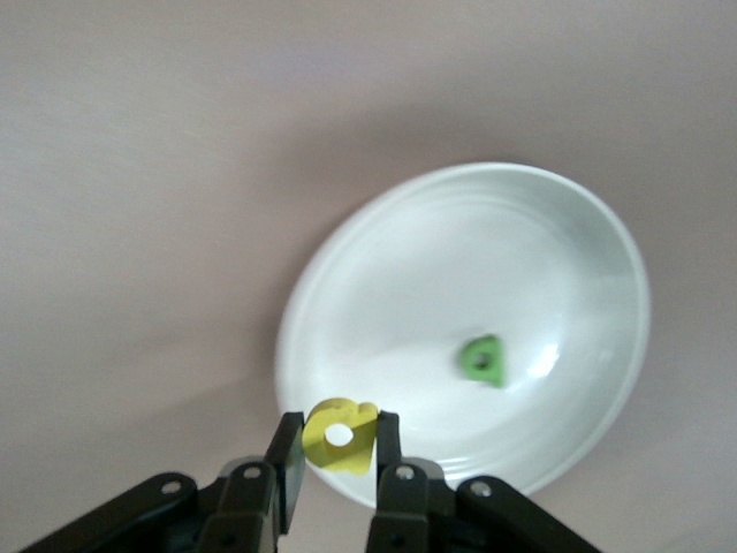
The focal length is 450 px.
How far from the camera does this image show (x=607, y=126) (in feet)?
0.754

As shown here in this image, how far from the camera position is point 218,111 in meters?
0.194

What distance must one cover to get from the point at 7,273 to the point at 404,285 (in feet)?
0.601

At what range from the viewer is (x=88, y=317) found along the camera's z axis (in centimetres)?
21.0

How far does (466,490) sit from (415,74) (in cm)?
17.5

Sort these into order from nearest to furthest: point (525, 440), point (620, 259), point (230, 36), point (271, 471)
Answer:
point (271, 471)
point (230, 36)
point (620, 259)
point (525, 440)

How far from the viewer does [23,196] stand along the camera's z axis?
0.624ft

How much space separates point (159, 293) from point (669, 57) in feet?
0.921

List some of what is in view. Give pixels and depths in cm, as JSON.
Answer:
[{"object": "beige plate", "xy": [380, 288], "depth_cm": 22.7}]

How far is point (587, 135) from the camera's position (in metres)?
0.229

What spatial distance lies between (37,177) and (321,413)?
0.159 m

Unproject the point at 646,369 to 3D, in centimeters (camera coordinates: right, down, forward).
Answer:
(17.6, 5.8, 28.3)

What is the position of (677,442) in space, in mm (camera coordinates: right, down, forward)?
(214, 115, 308)

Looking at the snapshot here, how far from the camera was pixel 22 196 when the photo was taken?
7.48 inches

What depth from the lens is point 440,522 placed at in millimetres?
105

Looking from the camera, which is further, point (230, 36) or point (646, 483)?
point (646, 483)

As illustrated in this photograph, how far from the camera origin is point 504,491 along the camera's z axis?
108 mm
